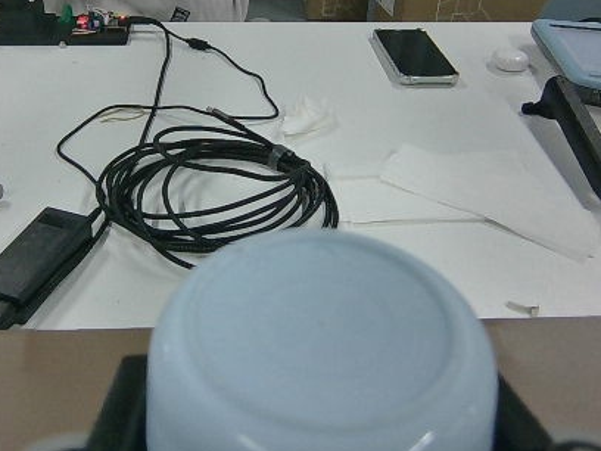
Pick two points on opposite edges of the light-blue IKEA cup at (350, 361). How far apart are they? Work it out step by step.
True span ≈ 5.7 cm
Endpoints: (148, 361), (494, 361)
Span in pixels = 494 − 148 = 346 px
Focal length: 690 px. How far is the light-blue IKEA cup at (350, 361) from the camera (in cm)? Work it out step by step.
Distance = focal length × true span / span in pixels = 690 × 5.7 / 346 = 11.4 cm
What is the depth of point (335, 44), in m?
0.99
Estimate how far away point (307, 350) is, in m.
0.11
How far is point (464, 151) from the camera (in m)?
0.75
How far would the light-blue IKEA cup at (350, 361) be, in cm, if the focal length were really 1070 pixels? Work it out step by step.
Distance = focal length × true span / span in pixels = 1070 × 5.7 / 346 = 17.6 cm
